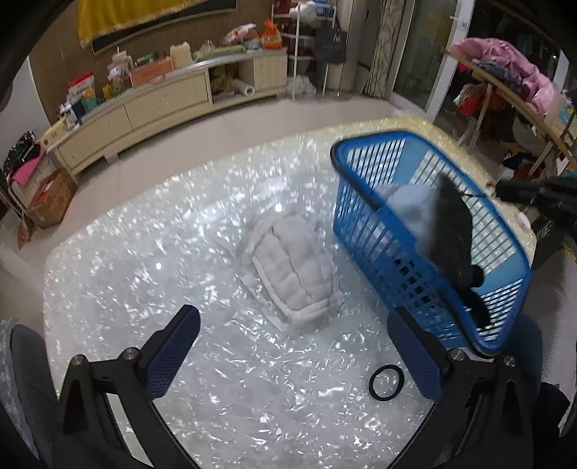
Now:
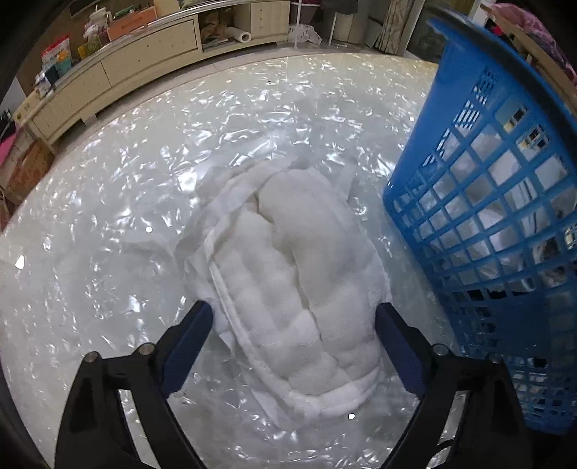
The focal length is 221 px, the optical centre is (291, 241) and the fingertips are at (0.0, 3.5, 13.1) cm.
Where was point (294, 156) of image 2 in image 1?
[288, 210]
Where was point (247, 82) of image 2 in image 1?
[261, 160]
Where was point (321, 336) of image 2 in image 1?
[299, 282]
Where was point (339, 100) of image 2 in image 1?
[315, 172]
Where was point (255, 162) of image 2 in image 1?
[270, 212]
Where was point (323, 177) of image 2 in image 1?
[303, 219]
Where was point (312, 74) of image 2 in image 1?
[300, 153]
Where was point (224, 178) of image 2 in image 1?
[256, 220]
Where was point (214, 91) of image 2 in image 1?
[242, 165]
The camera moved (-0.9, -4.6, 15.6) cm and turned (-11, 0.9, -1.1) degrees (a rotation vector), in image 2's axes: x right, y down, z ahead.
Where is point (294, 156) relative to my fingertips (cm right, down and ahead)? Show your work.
Match in image 1: (288, 210)
Lens distortion: small
Corrected for the turn = (288, 210) rotated by (11, -0.9, 1.1) degrees = (285, 165)
Disparity in x = 285 - 294 = -9 px, too small to triangulate
Estimated depth ≈ 15.2 cm
Right of the camera ≈ 0.2 cm
Down from the camera ≈ -6.2 cm
Offset = (right, down, depth) - fingertips = (0.2, -6.2, 15.2) - (0.0, 3.5, 13.1) = (0.2, -9.7, 2.1) cm
Would the fingertips close on that exact spot? no
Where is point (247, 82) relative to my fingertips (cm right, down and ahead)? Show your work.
Match in image 1: (261, 160)
Lens distortion: too large to triangulate
Estimated depth ≈ 19.1 cm
Right of the camera ≈ -4.8 cm
Down from the camera ≈ -17.3 cm
Offset = (right, down, depth) - fingertips = (-4.8, -17.3, 19.1) - (0.0, 3.5, 13.1) = (-4.8, -20.8, 6.0) cm
Would the fingertips close on that exact spot? no
